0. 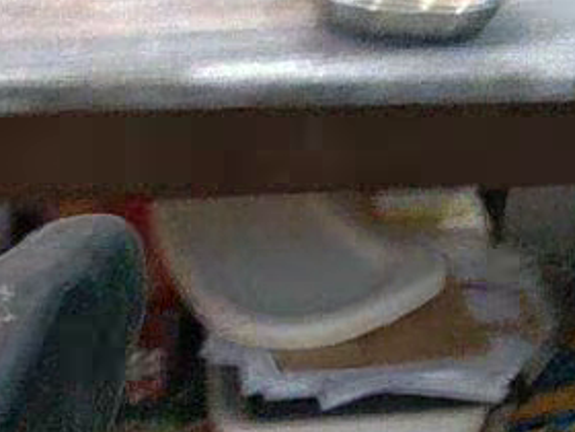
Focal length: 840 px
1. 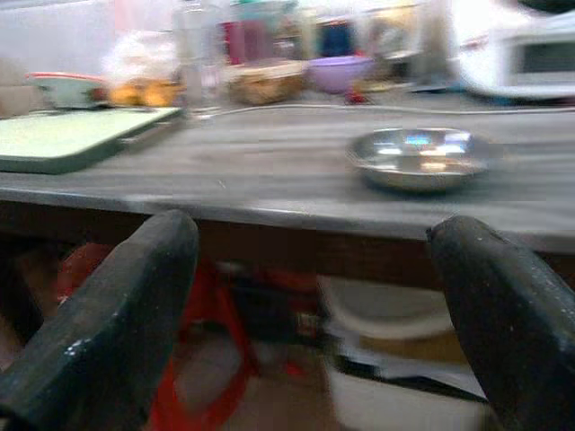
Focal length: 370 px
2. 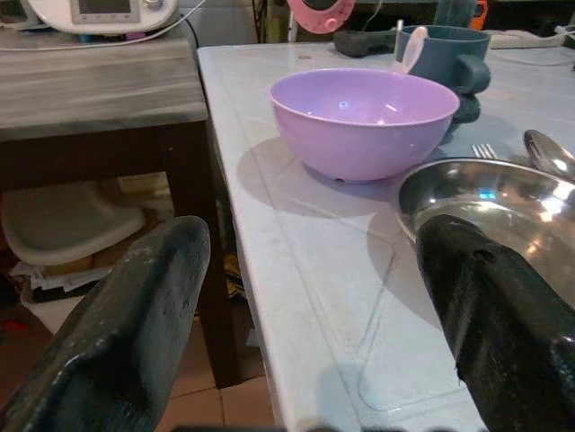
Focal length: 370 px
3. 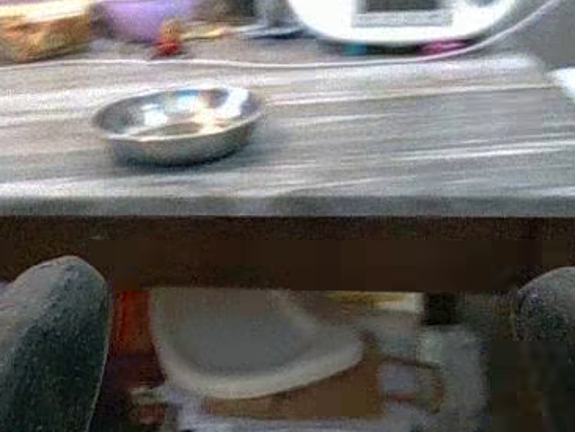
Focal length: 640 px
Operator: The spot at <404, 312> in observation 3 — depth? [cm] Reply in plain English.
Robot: The spot at <404, 312> in observation 3 is at a depth of 96.1 centimeters.
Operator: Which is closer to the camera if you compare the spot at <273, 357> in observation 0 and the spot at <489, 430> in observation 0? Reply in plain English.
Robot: Weighing the spot at <273, 357> in observation 0 against the spot at <489, 430> in observation 0 for camera distance, the nearer is the spot at <273, 357> in observation 0.
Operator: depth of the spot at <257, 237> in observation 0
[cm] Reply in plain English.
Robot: Along the camera's viewing axis, the spot at <257, 237> in observation 0 is 102.3 centimeters out.
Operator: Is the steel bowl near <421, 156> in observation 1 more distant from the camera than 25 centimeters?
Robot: Yes.
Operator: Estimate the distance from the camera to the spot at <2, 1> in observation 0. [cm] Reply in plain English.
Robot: Relative to the camera, the spot at <2, 1> in observation 0 sits at a depth of 54.3 centimeters.
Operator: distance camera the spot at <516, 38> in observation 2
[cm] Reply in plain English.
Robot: Looking through the camera, the spot at <516, 38> in observation 2 is about 70.9 centimeters away.
